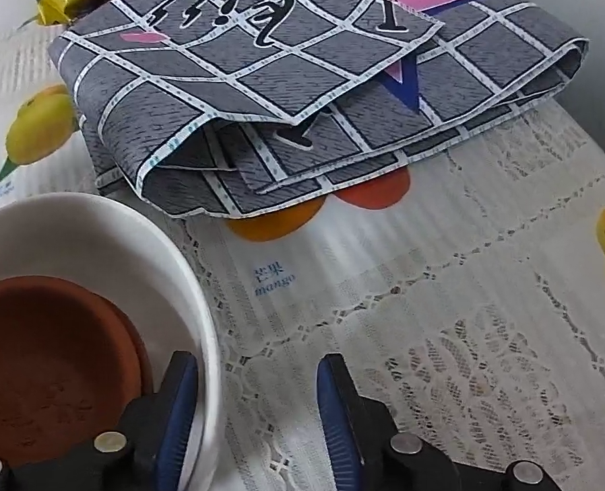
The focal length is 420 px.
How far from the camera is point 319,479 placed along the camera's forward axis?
0.124m

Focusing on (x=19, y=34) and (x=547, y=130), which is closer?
(x=547, y=130)

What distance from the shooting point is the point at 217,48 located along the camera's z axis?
0.189 metres

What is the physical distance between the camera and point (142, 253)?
11.6cm

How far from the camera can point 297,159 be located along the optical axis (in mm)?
160

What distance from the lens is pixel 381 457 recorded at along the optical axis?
7.1 centimetres

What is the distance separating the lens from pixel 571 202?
0.169m

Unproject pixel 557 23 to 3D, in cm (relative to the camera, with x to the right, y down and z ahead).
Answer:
(14.5, -12.2, 17.4)

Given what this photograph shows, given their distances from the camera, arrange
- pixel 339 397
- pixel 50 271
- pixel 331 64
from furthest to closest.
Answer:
pixel 331 64 → pixel 50 271 → pixel 339 397

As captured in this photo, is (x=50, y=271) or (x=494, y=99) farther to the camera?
(x=494, y=99)

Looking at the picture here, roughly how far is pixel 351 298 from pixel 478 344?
0.052 meters

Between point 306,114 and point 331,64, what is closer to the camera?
point 306,114

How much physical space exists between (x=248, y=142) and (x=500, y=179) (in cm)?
11.7

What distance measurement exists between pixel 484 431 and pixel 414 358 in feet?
0.124

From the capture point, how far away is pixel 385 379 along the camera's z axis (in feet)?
0.455

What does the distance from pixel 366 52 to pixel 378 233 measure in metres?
0.088

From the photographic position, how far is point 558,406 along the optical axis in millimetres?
124

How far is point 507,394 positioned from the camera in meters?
0.130

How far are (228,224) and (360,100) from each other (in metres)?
0.081

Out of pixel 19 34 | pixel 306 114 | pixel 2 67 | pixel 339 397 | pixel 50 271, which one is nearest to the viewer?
pixel 339 397

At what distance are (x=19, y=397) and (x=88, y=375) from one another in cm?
2.5

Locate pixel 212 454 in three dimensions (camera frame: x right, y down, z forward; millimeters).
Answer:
(-19, 46, 82)

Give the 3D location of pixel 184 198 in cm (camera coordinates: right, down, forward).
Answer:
(-4.1, -1.7, 14.3)
